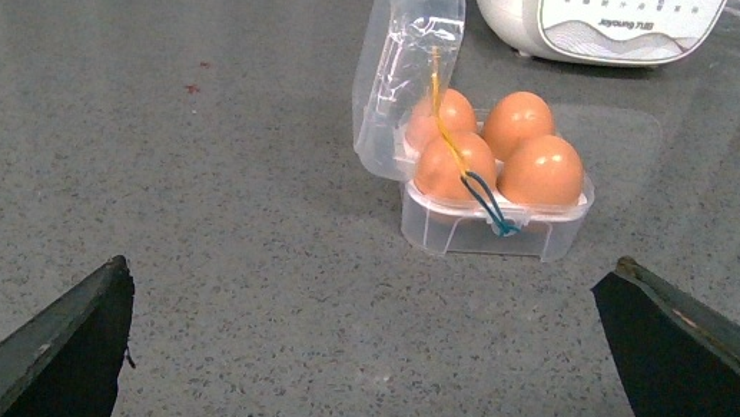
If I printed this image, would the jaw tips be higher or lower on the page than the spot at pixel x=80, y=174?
lower
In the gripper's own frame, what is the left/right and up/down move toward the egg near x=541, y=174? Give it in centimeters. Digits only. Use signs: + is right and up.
[10.8, -8.3]
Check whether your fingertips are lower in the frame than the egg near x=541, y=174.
yes
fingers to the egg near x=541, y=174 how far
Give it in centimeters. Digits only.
21.8
